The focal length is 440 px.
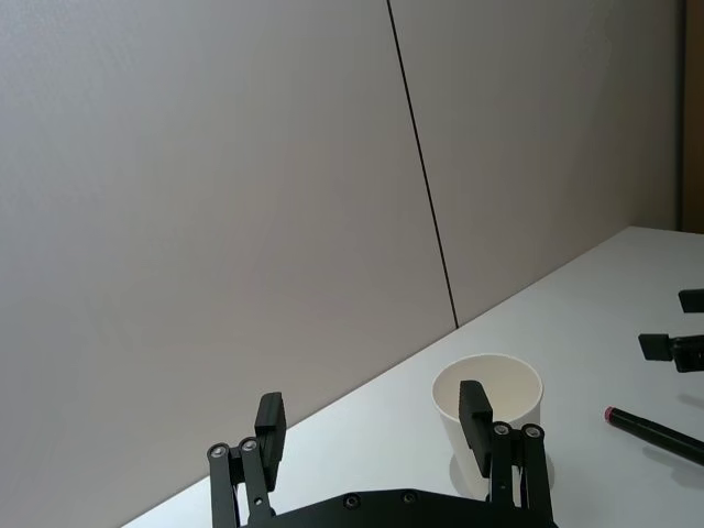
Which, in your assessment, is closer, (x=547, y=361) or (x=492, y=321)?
(x=547, y=361)

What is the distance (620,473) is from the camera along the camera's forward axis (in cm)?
37.0

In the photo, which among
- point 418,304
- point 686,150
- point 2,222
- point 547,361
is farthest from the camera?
point 686,150

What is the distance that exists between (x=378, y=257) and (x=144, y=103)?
308mm

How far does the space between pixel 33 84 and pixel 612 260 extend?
2.553ft

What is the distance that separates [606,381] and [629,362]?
43 mm

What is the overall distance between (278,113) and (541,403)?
16.41 inches

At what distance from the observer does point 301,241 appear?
0.500 m

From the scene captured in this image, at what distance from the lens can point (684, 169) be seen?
806 millimetres

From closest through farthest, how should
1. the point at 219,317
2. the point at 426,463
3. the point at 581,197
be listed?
the point at 426,463
the point at 219,317
the point at 581,197

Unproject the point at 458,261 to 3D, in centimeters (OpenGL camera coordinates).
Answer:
(14.8, -0.5, -61.5)

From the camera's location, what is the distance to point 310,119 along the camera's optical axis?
0.477 meters

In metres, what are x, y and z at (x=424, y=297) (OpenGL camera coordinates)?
(0.097, -0.055, -0.599)

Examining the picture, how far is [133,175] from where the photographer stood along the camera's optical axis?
406mm

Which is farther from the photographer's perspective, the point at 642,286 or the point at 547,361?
the point at 642,286

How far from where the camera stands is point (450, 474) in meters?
0.415

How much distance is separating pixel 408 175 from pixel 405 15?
0.608ft

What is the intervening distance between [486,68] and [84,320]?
557 mm

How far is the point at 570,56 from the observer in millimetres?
635

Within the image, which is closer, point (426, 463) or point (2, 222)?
point (2, 222)

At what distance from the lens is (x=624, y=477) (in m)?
0.366

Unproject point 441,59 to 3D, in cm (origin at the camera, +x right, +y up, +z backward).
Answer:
(11.0, 24.7, -53.9)

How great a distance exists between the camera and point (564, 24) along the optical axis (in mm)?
617
